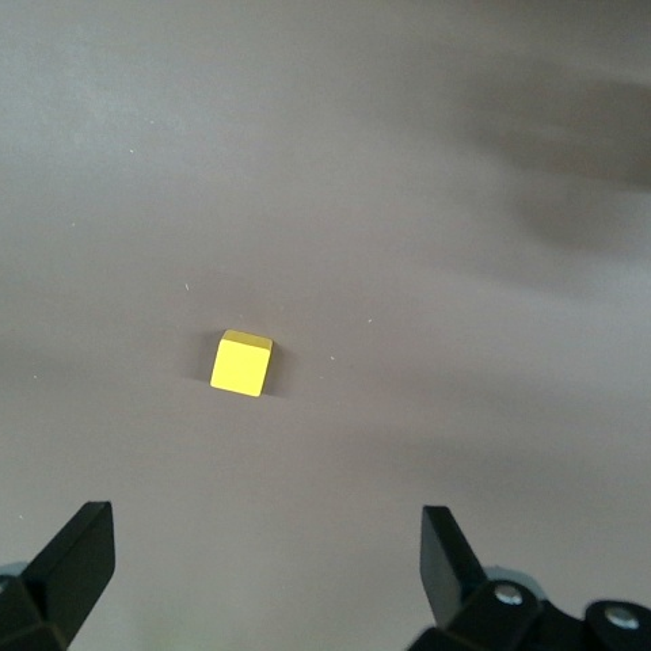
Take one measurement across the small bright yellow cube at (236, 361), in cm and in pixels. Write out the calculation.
Physical span ≈ 5.0 cm
Edges: (216, 357), (266, 368)
Apparent span = √((266 − 216)² + (368 − 357)²) = 51 px
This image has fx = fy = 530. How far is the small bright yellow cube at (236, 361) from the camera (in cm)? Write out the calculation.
Depth = focal length × physical span / apparent span = 530 × 5.0 / 51 = 52.0 cm
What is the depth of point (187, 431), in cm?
57.5
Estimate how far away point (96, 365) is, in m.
0.561
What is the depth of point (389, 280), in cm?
53.8
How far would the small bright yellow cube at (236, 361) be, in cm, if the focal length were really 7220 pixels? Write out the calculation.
Depth = focal length × physical span / apparent span = 7220 × 5.0 / 51 = 707.8 cm
